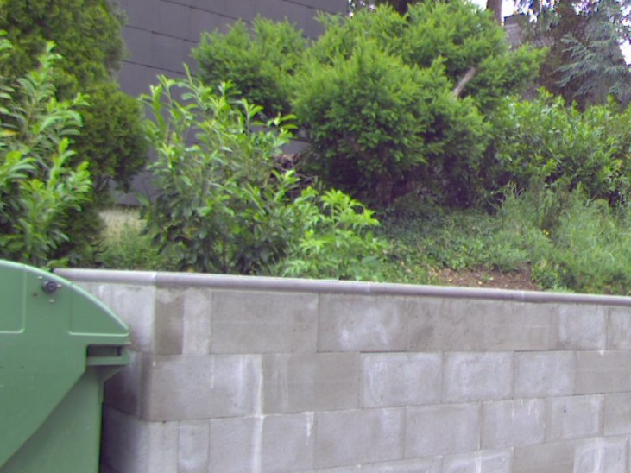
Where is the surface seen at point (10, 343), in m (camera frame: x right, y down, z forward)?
(-1.00, 0.35, 3.07)

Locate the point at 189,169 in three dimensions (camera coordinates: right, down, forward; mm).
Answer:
(-702, -361, 5211)

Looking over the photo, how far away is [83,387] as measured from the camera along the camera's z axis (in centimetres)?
377

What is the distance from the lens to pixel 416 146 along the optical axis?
6627 mm

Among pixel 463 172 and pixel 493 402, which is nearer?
pixel 493 402

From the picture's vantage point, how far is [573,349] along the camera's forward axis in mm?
4669

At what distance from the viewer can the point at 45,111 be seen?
483 centimetres

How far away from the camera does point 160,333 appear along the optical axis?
11.3ft

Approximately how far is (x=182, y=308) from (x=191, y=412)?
0.40m

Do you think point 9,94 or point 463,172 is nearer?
point 9,94

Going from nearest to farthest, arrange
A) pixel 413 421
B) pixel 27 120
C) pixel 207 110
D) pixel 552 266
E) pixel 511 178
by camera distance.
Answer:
pixel 413 421, pixel 27 120, pixel 207 110, pixel 552 266, pixel 511 178

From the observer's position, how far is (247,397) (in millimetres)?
3615

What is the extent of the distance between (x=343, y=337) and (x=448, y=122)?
3.34 metres

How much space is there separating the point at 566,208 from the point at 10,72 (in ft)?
21.0

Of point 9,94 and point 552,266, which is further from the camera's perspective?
point 552,266

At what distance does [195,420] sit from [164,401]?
0.50 feet

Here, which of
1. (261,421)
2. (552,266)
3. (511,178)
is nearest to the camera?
(261,421)

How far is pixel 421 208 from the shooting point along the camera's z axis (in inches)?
314

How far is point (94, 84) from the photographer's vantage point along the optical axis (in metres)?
5.36

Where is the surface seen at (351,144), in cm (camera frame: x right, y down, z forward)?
(30, -66, 654)

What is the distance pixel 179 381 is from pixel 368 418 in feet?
3.04

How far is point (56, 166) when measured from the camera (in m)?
4.66

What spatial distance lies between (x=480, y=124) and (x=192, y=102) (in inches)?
106
